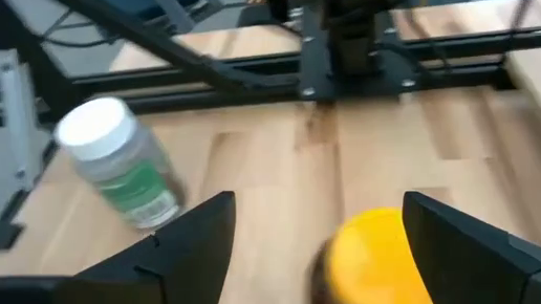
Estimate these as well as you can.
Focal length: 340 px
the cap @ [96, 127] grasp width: 5 cm.
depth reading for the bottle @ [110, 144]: 25 cm.
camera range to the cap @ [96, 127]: 25 cm.
